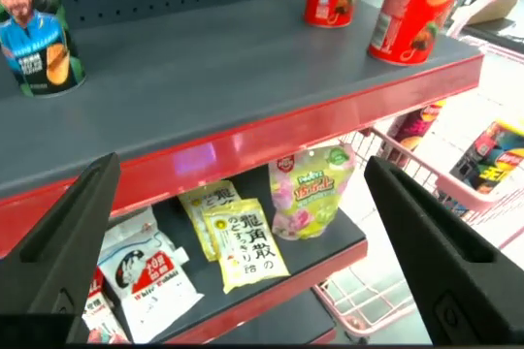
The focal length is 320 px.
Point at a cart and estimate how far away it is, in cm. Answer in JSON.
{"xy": [379, 292], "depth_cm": 112.6}
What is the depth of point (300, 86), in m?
0.310
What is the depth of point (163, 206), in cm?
74.0
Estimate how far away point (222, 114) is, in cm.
27.8
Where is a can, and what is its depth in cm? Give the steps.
Pixel: (25, 22)
Edges: (3, 52), (68, 30)
Apparent size = sqrt((68 - 3)^2 + (52 - 30)^2) = 69 px
Physical size: about 6.0 cm
Depth = focal length * physical size / apparent size = 320 * 6.0 / 69 = 27.8 cm
